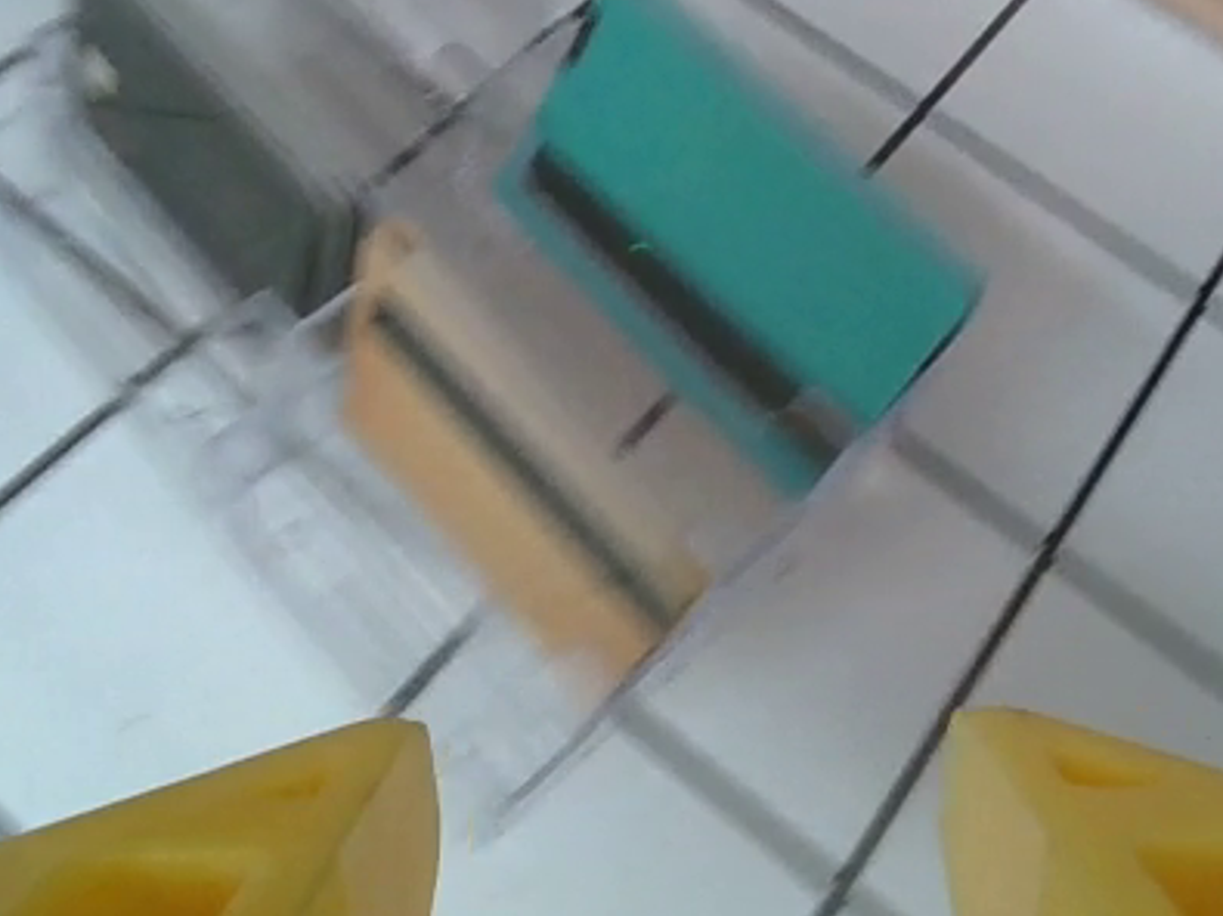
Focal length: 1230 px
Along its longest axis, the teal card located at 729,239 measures 3.5 in.
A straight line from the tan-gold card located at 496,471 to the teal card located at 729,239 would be 2.4 in long.
